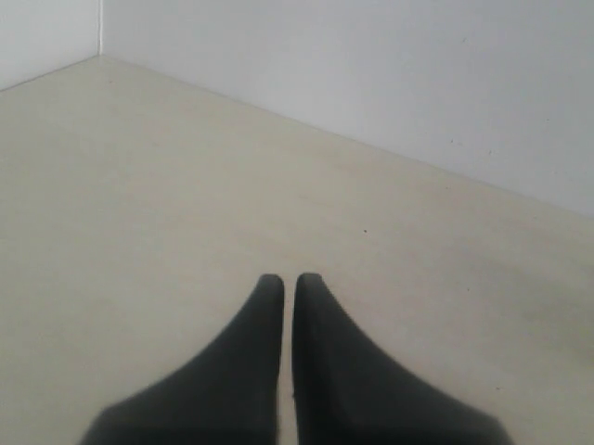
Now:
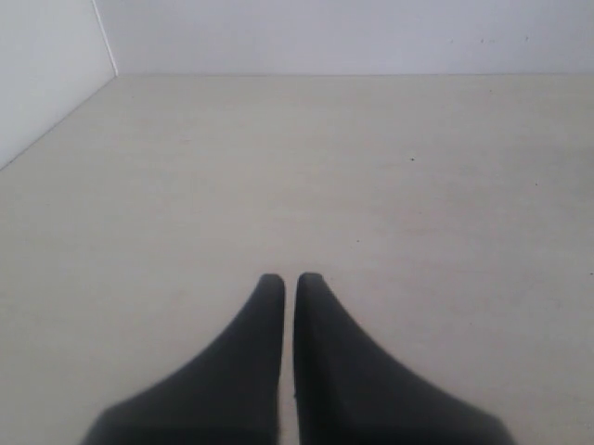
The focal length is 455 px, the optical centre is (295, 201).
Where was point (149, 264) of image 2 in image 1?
[80, 261]
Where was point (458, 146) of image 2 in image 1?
[408, 229]
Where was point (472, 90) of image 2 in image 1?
[431, 179]
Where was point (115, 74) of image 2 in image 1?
[99, 52]
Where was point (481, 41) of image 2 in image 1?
[450, 138]
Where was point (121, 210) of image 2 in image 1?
[64, 195]
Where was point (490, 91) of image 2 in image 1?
[446, 185]
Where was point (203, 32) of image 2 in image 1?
[200, 44]
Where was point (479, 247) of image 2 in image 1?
[406, 331]
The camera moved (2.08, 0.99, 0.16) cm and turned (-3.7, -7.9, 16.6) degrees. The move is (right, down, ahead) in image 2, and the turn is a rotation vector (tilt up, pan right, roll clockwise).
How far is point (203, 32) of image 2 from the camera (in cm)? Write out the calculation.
Match in image 1: (200, 44)
Lens distortion: small
Corrected for the turn = (200, 44) rotated by (3.7, 7.9, -16.6) degrees = (217, 40)
Parallax in x = 217 − 203 = 14 px
Pixels from centre = 217 − 295 = -78 px
Depth = (focal length × move right − pixels from centre × move ahead) / parallax = (455 × 2.08 − (-78) × 0.16) / 14 = (946.4 − (-12.48)) / 14 = 958.88 / 14 = 68.5 cm
